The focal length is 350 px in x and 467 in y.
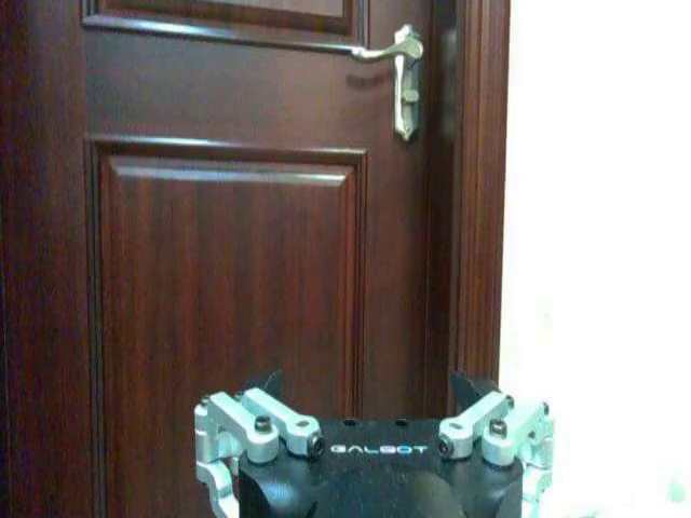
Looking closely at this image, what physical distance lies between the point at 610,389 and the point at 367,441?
637 mm

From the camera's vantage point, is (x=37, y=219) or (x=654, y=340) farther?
(x=654, y=340)

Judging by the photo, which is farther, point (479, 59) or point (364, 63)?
point (364, 63)

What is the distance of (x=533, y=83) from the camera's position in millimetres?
549

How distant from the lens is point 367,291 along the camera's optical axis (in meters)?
0.62

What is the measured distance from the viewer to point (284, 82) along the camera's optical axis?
0.58m

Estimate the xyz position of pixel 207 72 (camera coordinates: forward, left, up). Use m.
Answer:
(0.563, 0.233, 0.233)

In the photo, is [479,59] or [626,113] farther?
[626,113]

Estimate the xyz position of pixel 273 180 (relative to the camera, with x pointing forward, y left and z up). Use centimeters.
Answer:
(58.8, 13.1, 10.6)

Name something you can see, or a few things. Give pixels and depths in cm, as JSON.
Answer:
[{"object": "door", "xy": [227, 292], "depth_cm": 58.3}]

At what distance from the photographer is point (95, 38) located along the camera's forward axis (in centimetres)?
53.3

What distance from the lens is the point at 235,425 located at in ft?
0.47

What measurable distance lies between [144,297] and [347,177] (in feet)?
1.20

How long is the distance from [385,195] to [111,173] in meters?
0.45

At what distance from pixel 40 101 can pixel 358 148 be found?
0.49 meters

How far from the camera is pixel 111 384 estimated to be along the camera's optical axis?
0.56m

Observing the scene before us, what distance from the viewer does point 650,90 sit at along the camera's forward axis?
58.2 cm

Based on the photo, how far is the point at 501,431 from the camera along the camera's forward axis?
12.8 centimetres
